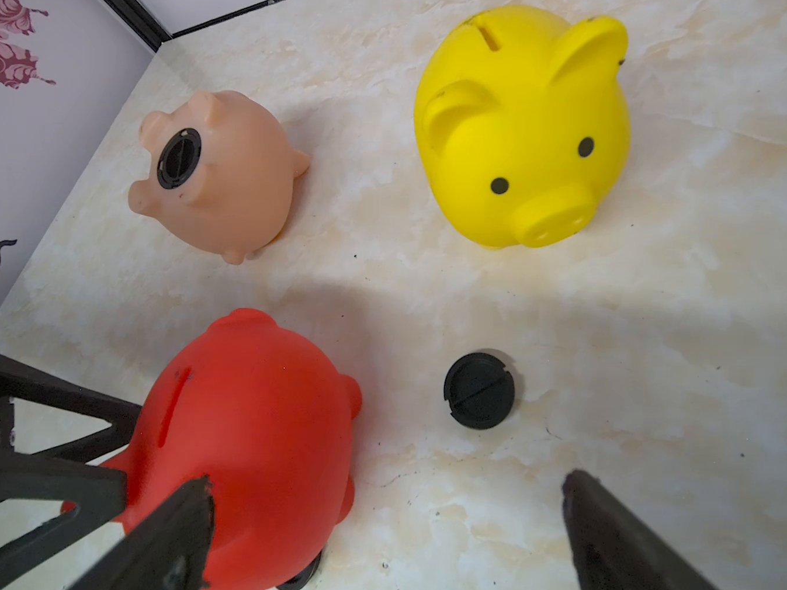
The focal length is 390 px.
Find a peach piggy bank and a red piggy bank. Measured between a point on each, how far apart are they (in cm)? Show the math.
Peach piggy bank: pixel (226, 165), depth ≈ 26.8 cm
Red piggy bank: pixel (250, 409), depth ≈ 16.6 cm
Gap across the image ≈ 13.2 cm
Depth gap = 26.8 − 16.6 = 10.2 cm
Distance = √(gap across the image² + depth gap²) = √(13.2² + 10.2²) = 16.7 cm
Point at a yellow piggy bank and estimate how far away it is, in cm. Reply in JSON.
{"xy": [523, 119], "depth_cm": 16.6}
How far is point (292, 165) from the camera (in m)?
0.327
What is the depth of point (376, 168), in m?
0.326
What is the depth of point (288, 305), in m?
0.306
